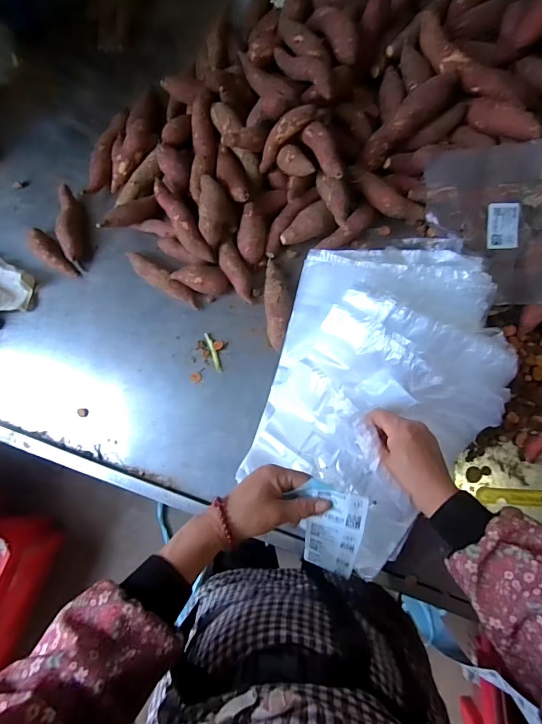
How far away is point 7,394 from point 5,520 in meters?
0.922

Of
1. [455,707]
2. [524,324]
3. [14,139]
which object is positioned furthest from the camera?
[455,707]

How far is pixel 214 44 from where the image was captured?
631 mm

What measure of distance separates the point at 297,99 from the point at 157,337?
41.3cm

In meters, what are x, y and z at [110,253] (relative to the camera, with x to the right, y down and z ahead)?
(-0.257, -0.175, 0.642)

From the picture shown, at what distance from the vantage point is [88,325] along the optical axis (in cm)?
61.9

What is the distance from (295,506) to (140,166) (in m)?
0.545

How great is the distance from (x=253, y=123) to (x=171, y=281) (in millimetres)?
257

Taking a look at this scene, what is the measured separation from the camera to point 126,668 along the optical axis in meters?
0.306

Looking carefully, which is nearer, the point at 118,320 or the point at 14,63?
the point at 118,320

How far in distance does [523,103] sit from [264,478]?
0.625 metres

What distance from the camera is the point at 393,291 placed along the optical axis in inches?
19.36

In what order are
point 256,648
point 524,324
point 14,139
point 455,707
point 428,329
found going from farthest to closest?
1. point 455,707
2. point 14,139
3. point 524,324
4. point 428,329
5. point 256,648

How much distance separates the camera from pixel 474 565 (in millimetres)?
347

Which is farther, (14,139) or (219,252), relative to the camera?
(14,139)

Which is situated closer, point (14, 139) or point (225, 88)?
point (225, 88)

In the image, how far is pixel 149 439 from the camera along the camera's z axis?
586 mm

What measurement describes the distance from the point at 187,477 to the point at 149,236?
0.381m

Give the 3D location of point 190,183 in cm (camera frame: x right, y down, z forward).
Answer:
(-12.2, -26.9, 60.2)

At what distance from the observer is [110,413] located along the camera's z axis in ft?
1.956

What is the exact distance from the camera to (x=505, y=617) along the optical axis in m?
0.334

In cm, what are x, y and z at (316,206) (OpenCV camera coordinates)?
(6.5, -22.5, 58.0)

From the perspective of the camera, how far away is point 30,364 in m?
0.622
